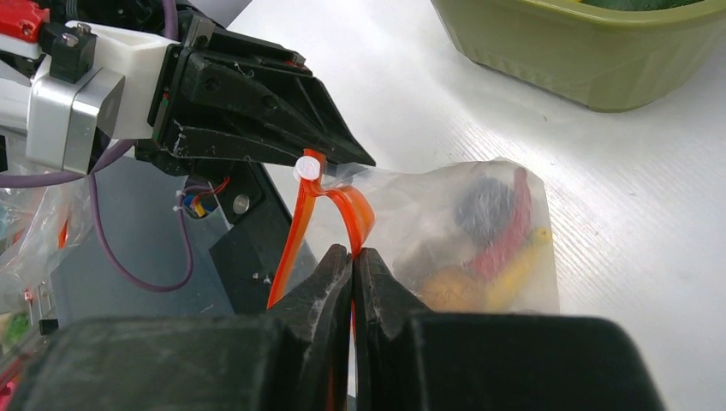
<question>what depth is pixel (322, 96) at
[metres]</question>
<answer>Around 0.258 m</answer>
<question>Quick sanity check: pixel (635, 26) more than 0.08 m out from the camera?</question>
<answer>Yes</answer>
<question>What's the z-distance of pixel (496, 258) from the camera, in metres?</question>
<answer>Around 0.315 m</answer>
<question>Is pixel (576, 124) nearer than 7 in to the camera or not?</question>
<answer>No</answer>
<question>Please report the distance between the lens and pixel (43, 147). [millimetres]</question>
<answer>Around 157 mm</answer>
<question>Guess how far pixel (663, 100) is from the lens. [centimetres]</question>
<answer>Around 33.5 cm</answer>
